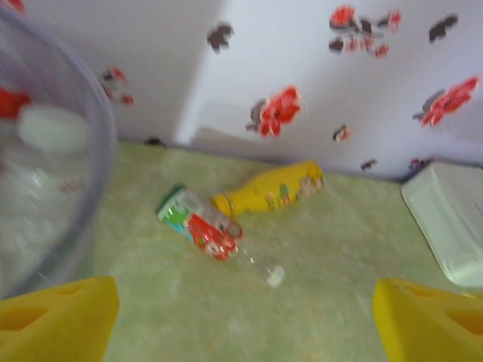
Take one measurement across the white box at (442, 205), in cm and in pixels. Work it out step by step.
Real size ~ 23.8 cm
Opposite edges: (442, 163), (442, 270)
Size in pixels = 270 - 163 = 107 px
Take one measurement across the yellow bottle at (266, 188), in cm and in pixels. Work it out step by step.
Real size ~ 6.2 cm
Opposite edges: (262, 174), (273, 208)
Size in pixels = sqrt((273 - 262)**2 + (208 - 174)**2) = 36 px
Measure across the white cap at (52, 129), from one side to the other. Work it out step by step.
Real size ~ 3.0 cm
Opposite edges: (51, 150), (55, 106)
Size in pixels = sqrt((55 - 51)**2 + (150 - 106)**2) = 44 px
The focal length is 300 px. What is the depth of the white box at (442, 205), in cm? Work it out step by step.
Distance = focal length * real size / size in pixels = 300 * 23.8 / 107 = 66.7 cm
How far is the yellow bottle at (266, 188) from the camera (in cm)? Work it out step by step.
Distance = focal length * real size / size in pixels = 300 * 6.2 / 36 = 51.7 cm
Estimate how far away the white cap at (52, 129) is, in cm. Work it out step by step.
Distance = focal length * real size / size in pixels = 300 * 3.0 / 44 = 20.5 cm
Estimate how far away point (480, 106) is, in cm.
58.8
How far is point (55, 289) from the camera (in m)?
0.08
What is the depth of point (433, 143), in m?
0.66
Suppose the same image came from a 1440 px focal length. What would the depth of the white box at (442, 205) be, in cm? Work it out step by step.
Distance = focal length * real size / size in pixels = 1440 * 23.8 / 107 = 320.3 cm
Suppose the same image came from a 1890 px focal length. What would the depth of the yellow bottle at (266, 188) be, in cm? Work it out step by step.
Distance = focal length * real size / size in pixels = 1890 * 6.2 / 36 = 325.5 cm
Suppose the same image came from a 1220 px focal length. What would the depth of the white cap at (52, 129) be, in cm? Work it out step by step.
Distance = focal length * real size / size in pixels = 1220 * 3.0 / 44 = 83.2 cm
